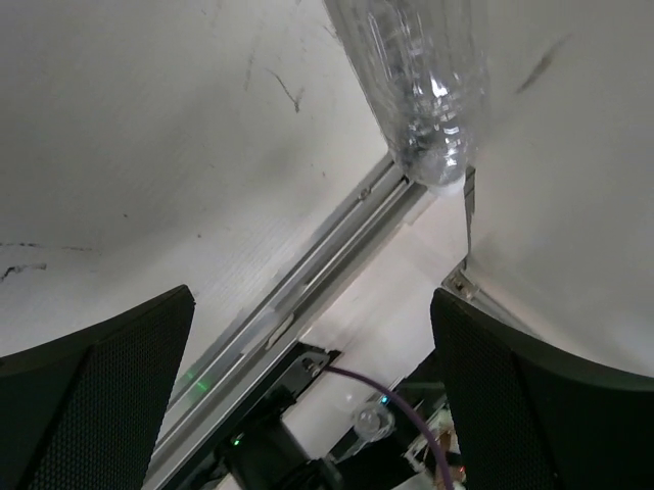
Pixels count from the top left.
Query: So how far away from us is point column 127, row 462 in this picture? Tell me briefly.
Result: Around 10.3 centimetres.
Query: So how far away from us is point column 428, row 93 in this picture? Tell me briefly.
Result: Around 20.7 centimetres.
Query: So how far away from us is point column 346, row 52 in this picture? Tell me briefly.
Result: Around 17.5 centimetres.
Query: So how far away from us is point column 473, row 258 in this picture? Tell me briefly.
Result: Around 54.6 centimetres.
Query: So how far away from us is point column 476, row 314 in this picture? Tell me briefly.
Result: Around 11.5 centimetres.
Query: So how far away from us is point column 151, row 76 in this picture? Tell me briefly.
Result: Around 12.6 centimetres.
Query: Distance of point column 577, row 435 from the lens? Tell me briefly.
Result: Depth: 6.3 centimetres.
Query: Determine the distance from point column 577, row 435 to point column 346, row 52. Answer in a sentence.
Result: I'd say 16.5 centimetres.
